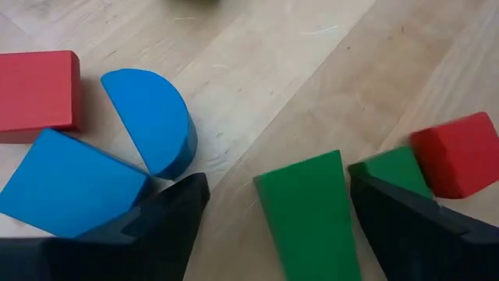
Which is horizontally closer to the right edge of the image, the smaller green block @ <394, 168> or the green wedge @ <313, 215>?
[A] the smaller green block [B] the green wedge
A
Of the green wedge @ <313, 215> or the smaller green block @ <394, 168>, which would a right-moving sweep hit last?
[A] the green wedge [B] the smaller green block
B
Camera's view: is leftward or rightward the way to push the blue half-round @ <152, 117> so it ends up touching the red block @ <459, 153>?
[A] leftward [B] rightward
B
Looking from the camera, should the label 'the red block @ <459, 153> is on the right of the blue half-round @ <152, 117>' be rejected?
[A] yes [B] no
B
